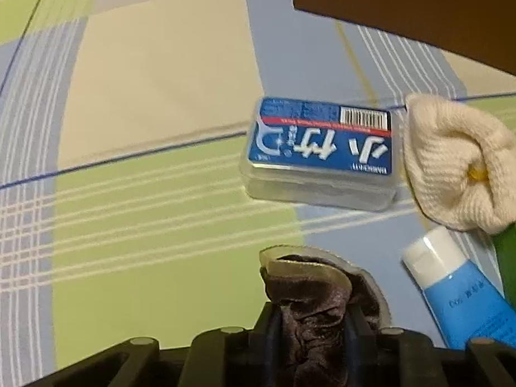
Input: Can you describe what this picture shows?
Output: A black gripper is at a crumpled dark brown fabric item on a checked cloth, with a clear plastic box, a blue tube and a rolled cream knitted item nearby.
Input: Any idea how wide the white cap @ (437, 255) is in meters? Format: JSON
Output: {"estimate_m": 0.027}
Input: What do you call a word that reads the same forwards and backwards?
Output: A palindrome
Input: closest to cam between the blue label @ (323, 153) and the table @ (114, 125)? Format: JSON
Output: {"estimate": "blue label"}
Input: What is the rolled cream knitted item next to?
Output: It is next to the clear plastic box with the blue label.
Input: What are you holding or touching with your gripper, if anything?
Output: A crumpled dark brown cloth item
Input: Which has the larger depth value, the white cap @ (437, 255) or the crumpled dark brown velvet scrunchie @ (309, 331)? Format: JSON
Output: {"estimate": "white cap"}
